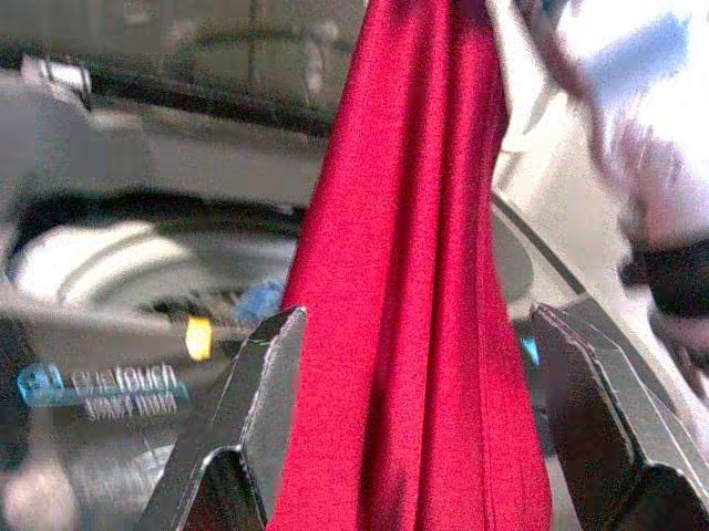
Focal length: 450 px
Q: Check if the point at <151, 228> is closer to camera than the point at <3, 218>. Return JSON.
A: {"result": false}
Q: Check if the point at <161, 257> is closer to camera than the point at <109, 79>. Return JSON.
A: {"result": false}
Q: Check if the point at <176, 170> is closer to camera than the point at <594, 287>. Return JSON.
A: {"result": false}
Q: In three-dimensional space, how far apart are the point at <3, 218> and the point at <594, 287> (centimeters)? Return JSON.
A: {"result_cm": 44}
